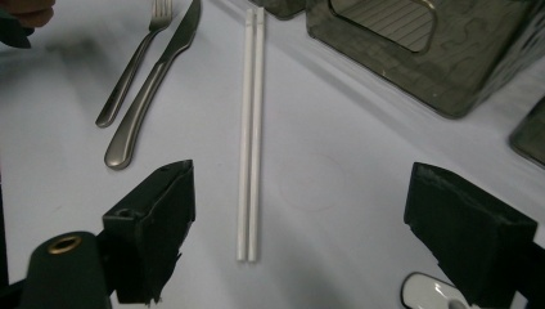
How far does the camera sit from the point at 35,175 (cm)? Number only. 20.0
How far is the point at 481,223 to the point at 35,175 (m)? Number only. 0.258
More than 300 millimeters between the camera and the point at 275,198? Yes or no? No
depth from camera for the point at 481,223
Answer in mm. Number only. 66
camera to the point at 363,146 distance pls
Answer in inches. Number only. 6.9
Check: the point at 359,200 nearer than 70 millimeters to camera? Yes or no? No
